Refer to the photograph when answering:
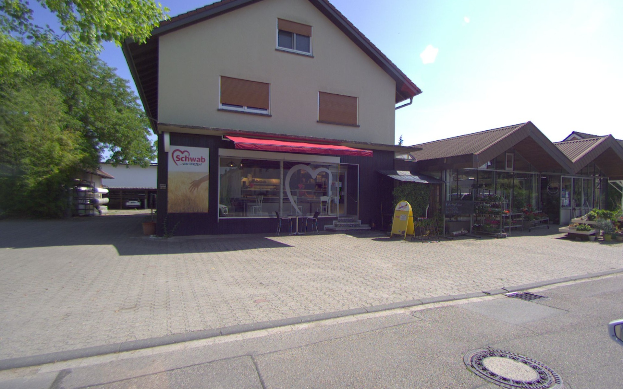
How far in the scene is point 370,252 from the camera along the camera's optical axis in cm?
905

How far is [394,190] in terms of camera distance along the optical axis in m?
13.2

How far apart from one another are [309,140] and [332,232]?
3.64 metres

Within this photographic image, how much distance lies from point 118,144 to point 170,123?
2154 centimetres

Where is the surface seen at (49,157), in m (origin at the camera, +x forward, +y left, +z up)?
(16.03, 13.26, 1.89)

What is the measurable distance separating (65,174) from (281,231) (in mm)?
12535

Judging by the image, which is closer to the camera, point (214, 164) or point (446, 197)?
point (214, 164)

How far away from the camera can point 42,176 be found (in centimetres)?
1556

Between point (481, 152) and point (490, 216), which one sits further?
point (490, 216)

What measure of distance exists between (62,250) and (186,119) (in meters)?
5.39

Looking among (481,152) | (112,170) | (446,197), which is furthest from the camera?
(112,170)

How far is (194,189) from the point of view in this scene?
1145 cm

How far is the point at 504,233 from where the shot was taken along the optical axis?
13.4m

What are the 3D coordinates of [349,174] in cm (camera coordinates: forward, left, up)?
(1490, -167, 99)

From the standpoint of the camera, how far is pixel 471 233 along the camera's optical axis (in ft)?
42.1

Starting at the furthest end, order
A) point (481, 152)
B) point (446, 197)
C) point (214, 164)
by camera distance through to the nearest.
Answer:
1. point (446, 197)
2. point (481, 152)
3. point (214, 164)

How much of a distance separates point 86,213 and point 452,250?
72.2 feet

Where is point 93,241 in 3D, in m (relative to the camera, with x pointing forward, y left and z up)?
(10.05, 6.94, -1.36)

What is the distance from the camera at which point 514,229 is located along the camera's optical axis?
14.9m

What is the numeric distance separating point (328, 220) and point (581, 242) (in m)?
9.10

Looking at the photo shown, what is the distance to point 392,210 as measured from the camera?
1224cm

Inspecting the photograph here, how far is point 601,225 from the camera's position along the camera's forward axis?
12.7m

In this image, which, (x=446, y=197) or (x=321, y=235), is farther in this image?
(x=446, y=197)
